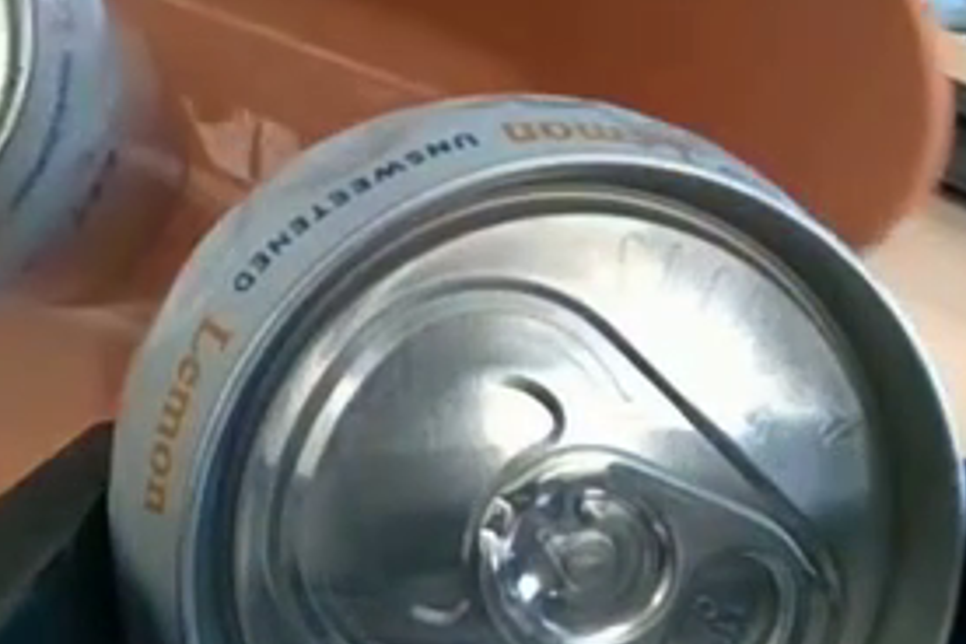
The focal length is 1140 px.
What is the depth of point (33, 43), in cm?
12.3
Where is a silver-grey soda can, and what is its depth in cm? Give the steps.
Pixel: (537, 463)
Endpoints: (113, 516), (964, 516)
Span in pixels = 964 − 113 = 851 px
Physical span ≈ 6.2 cm
Depth = focal length × physical span / span in pixels = 1140 × 6.2 / 851 = 8.3 cm
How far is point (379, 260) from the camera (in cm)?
7.6
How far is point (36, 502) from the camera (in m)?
0.086
